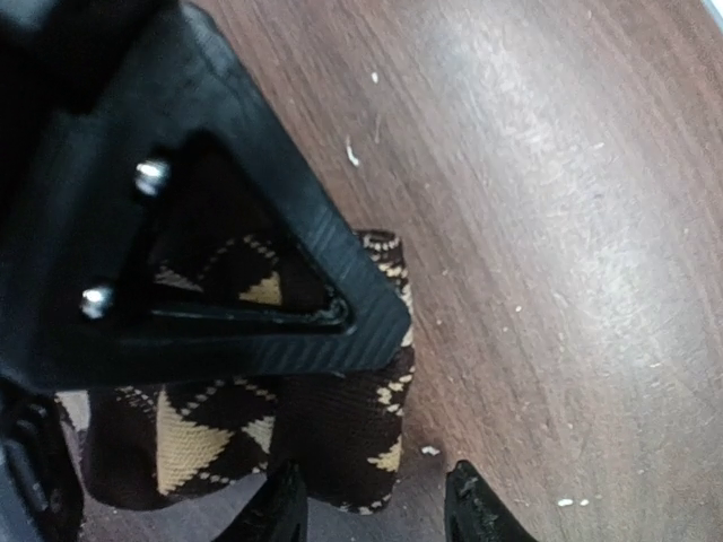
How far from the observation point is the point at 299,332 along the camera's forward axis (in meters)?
0.074

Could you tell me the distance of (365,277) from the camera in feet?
0.253

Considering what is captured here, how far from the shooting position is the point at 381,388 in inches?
3.58

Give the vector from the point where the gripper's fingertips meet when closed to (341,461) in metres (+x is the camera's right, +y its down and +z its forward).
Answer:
(-0.009, -0.006, -0.001)

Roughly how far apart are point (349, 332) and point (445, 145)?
0.176 ft

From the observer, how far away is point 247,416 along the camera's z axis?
0.098m

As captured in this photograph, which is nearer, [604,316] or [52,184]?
[52,184]

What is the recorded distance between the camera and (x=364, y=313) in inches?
3.14

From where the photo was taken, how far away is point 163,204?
0.175 ft

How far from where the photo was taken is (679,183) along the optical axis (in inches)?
3.22

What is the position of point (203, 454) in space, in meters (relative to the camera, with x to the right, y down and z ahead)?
(-0.045, 0.046, 0.089)

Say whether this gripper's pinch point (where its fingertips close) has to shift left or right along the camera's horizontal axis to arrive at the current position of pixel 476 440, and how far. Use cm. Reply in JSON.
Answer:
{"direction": "right", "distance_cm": 2.9}

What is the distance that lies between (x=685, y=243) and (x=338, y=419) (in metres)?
0.109

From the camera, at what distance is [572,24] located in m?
0.082

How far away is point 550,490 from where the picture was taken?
0.098 m

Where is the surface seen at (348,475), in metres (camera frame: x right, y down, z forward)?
(-0.006, 0.051, 0.092)

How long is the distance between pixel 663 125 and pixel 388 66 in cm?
8.2

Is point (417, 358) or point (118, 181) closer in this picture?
point (118, 181)

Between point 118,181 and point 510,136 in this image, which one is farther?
point 510,136

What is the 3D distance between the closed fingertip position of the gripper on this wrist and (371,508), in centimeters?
1.1

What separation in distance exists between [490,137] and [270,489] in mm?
102

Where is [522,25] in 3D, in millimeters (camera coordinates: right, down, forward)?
(43, -72, 85)

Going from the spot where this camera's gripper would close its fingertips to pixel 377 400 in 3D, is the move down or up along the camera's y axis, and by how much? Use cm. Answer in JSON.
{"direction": "up", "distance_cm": 2.4}

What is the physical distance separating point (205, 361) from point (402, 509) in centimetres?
8.4

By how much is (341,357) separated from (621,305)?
76 mm
